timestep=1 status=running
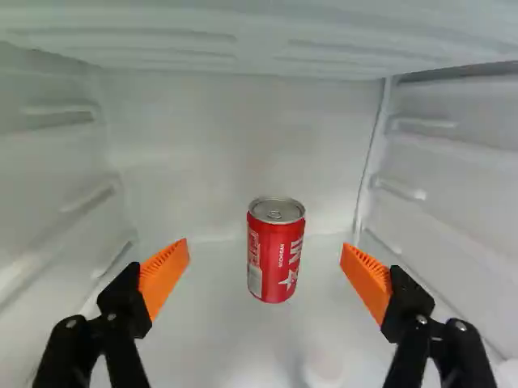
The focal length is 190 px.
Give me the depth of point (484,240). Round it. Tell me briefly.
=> 0.18m, roughly.
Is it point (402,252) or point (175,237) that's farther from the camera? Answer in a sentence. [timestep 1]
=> It's point (175,237).
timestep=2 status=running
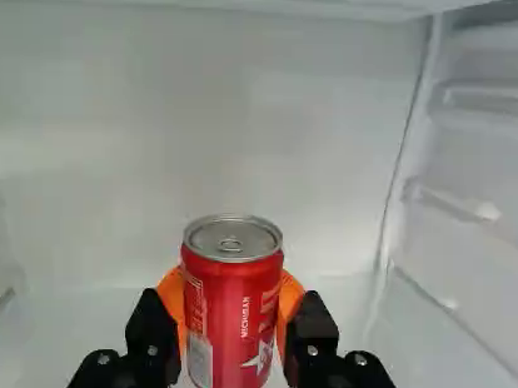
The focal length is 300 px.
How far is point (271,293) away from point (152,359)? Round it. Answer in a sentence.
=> They're about 0.06m apart.
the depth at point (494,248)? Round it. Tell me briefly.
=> Roughly 0.25m from the viewpoint.
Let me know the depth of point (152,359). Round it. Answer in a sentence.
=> That's 0.11m.
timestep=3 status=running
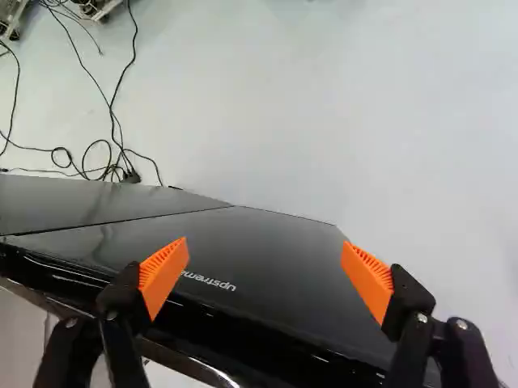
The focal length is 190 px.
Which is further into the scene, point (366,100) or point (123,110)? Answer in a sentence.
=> The more distant is point (123,110).
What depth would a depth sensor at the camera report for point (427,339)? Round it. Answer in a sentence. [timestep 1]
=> The camera is 0.09m from point (427,339).
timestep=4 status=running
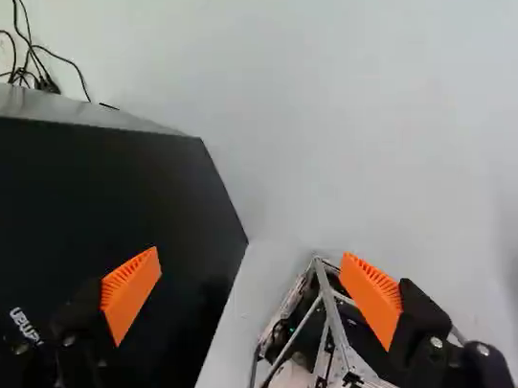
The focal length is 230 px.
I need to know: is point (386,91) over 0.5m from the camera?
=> yep
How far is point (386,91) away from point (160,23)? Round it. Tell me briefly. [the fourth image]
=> Close to 0.82m.
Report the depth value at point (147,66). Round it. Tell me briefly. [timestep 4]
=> 0.86m, roughly.
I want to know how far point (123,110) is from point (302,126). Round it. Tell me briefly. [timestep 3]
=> 1.01m
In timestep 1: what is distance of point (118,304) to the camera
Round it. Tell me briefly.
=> Depth: 0.10m.
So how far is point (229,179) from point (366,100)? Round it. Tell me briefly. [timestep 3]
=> Around 0.72m.
